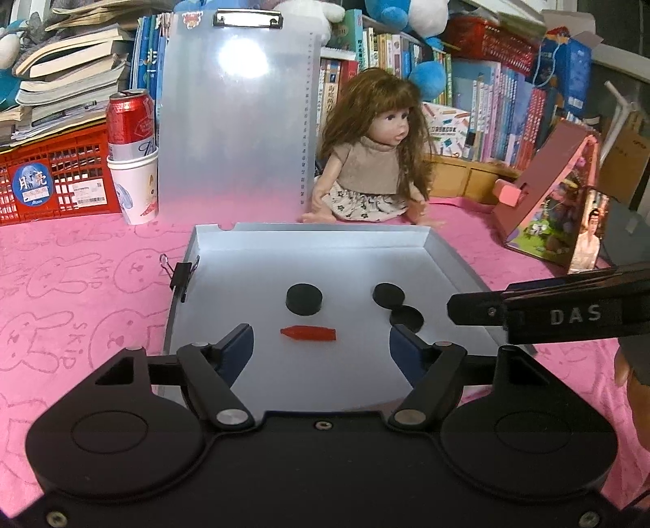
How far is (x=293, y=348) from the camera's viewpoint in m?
0.24

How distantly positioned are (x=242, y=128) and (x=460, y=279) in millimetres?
338

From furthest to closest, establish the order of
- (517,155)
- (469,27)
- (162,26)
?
1. (517,155)
2. (469,27)
3. (162,26)

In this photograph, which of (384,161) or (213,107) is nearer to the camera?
(213,107)

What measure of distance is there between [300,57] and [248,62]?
0.242 ft

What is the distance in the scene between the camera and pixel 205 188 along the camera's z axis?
38.4cm

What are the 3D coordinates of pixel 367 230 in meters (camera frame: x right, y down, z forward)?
(0.054, -0.031, 0.368)

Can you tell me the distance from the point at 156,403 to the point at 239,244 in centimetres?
28.7

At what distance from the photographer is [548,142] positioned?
0.40 meters

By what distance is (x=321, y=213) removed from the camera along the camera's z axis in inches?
16.09

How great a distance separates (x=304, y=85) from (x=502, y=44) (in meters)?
0.47

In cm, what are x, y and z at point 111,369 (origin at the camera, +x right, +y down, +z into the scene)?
(-6.5, 3.5, 7.2)

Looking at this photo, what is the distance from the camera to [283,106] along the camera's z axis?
1.245 feet

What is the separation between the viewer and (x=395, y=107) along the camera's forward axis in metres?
0.36

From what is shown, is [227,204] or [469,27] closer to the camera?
[227,204]

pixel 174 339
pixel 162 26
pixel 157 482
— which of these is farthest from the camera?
pixel 162 26

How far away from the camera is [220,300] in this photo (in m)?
0.27

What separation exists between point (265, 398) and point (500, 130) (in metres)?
0.69

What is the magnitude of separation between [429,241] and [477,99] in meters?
0.35

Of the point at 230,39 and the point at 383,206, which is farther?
the point at 383,206

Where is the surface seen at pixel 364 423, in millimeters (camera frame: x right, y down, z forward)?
(9, 36, 58)

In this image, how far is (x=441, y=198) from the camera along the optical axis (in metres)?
0.56

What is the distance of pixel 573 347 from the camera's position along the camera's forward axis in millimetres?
265
